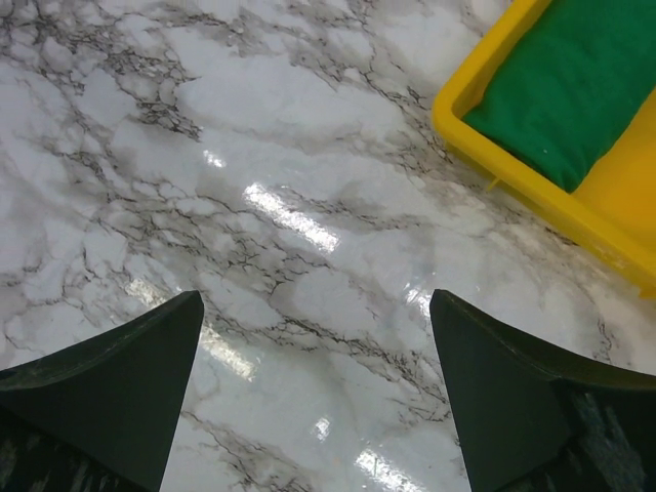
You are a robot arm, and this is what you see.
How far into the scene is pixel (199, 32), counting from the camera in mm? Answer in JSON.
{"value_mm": 348}
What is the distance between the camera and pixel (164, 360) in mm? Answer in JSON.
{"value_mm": 116}
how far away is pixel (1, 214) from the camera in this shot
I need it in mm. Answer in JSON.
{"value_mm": 349}
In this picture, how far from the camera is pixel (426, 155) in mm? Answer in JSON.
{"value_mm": 310}
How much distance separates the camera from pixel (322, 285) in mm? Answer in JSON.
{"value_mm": 308}
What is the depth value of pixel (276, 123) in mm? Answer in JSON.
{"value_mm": 329}
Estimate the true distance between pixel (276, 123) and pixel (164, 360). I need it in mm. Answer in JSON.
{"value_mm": 252}
